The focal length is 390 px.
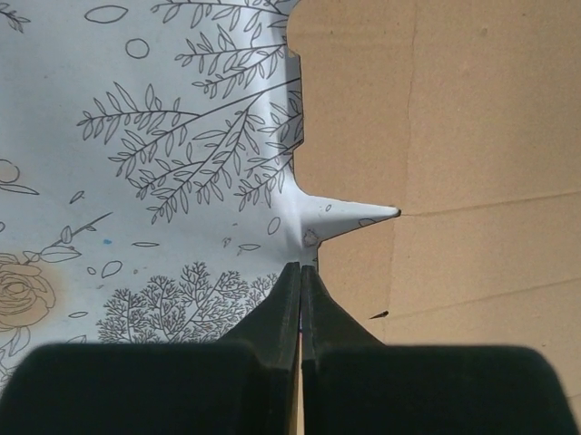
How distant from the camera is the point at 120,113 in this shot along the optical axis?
0.402ft

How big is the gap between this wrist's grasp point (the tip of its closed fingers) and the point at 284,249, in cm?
1.1

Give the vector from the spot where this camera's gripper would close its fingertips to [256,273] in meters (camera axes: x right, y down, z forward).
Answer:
(-0.018, 0.001, 0.005)

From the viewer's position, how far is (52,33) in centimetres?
11.1

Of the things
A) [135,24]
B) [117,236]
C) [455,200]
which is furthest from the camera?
[455,200]

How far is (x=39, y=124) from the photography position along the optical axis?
0.119 m

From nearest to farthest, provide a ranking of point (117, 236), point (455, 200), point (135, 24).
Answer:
1. point (135, 24)
2. point (117, 236)
3. point (455, 200)

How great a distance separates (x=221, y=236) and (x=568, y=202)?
0.159 metres

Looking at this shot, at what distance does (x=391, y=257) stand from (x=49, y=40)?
139 millimetres

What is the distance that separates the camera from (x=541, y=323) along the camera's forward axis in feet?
0.660

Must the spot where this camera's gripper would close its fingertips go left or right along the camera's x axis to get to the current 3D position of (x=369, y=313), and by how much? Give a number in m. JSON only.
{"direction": "right", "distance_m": 0.031}

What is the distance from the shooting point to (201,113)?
12.8cm

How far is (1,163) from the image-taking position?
0.121 meters

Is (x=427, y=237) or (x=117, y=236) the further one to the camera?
(x=427, y=237)

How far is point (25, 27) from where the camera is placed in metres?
0.110

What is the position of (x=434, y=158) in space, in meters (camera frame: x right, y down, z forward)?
(0.057, -0.024, 0.152)

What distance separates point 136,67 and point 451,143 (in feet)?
0.378

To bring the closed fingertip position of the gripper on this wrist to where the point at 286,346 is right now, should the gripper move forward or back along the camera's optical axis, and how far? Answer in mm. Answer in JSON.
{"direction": "back", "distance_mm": 75}

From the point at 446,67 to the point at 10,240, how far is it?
16.0 centimetres

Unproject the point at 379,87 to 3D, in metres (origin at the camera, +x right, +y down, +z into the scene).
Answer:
(0.032, -0.046, 0.137)

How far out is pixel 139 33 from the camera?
4.56 inches

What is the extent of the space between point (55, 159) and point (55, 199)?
0.013 m

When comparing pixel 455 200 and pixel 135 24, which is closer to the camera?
pixel 135 24

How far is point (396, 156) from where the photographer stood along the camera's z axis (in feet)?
0.485

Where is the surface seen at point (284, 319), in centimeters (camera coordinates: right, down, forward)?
(-0.1, 2.4, 9.0)

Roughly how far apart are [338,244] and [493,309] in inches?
3.78

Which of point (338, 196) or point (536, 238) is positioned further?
point (536, 238)
